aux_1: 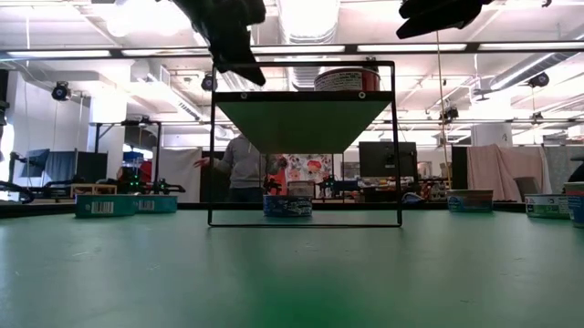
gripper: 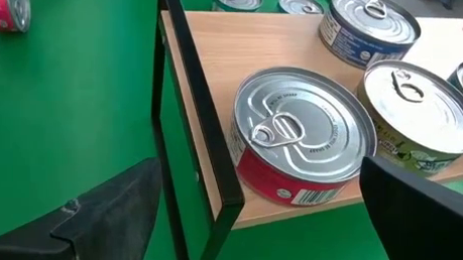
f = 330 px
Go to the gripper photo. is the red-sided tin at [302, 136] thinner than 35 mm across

no

